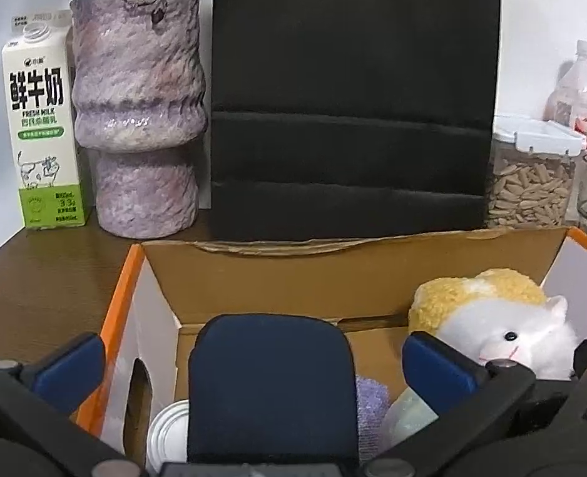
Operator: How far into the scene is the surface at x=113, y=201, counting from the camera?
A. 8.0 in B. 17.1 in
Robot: B
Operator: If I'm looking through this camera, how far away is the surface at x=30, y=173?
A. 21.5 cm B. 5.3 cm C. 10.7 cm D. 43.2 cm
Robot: D
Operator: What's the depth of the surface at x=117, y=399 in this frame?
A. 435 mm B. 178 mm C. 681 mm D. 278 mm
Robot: B
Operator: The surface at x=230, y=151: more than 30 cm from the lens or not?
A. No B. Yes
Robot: B
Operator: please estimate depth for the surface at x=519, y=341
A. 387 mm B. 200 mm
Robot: B
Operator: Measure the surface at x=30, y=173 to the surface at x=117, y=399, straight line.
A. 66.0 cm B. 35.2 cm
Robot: B
